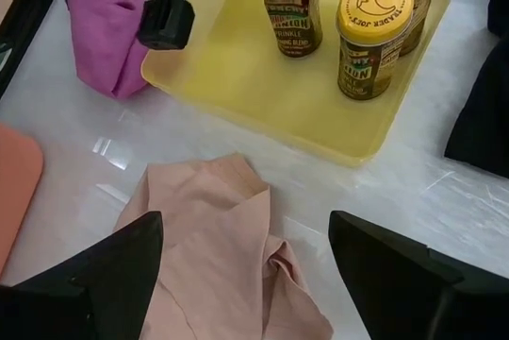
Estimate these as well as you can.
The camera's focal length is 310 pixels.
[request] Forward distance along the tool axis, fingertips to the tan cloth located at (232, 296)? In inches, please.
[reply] around 5.3 in
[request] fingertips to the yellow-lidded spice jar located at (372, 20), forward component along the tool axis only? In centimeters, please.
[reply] around 13.7 cm
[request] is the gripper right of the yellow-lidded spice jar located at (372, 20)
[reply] no
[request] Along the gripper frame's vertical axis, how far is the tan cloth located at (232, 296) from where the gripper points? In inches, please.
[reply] down by 6.2 in
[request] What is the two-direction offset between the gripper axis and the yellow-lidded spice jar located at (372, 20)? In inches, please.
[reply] right by 3.7 in; up by 3.1 in
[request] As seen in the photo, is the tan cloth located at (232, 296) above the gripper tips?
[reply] no
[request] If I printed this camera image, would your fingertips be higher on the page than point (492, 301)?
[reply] yes
